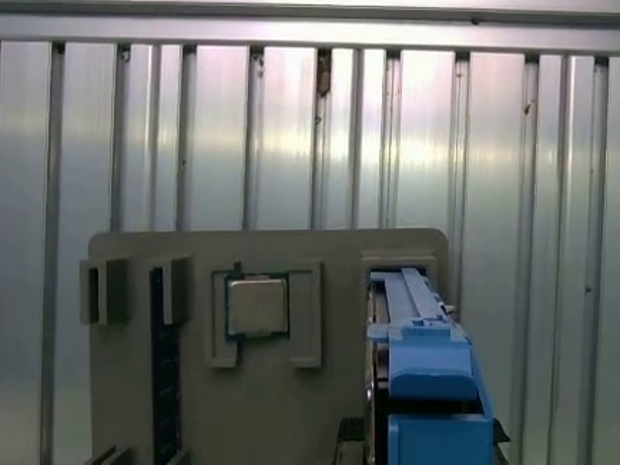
[request] In a depth image where larger numbers mean farther from the camera, which would have the larger value, the square chip at pixel (x=258, y=303) or the disk at pixel (x=426, y=434)?
[A] the disk [B] the square chip
[reply] B
[request] Which piece, right or left, would the square chip at pixel (x=258, y=303) land in if the picture were sliced top to bottom at a point between the disk at pixel (x=426, y=434) and the square chip at pixel (x=258, y=303)?
[A] left [B] right
[reply] A
[request] If I crop a thin strip at a time from the left side, which of the square chip at pixel (x=258, y=303) or the disk at pixel (x=426, y=434) stays in the picture longer?
[A] the disk [B] the square chip
[reply] A
[request] Which way should the stand at pixel (x=126, y=360) slide to get closer to the centre of the photo, right or left?
[A] left [B] right
[reply] B
[request] In a depth image where larger numbers mean farther from the camera, which would have the larger value, the disk at pixel (x=426, y=434) or the square chip at pixel (x=258, y=303)?
[A] the square chip [B] the disk
[reply] A
